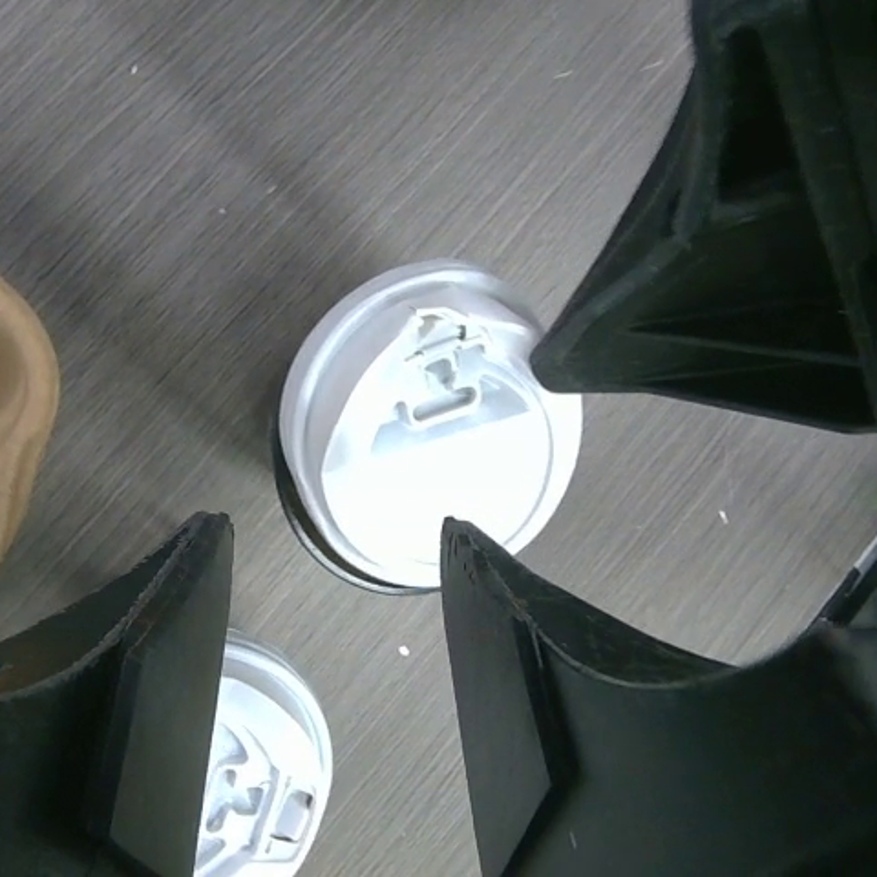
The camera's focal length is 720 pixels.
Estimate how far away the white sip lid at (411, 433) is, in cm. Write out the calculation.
Physical size ≈ 7.0 cm
Edge pixels: (299, 496), (528, 369)
Apparent size = √((528 - 299)² + (496 - 369)²) = 262 px
Depth = focal length · physical size / apparent size = 720 · 7.0 / 262 = 19.2 cm
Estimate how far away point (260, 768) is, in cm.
20.2
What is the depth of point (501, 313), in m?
0.182
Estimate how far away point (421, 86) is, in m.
0.295
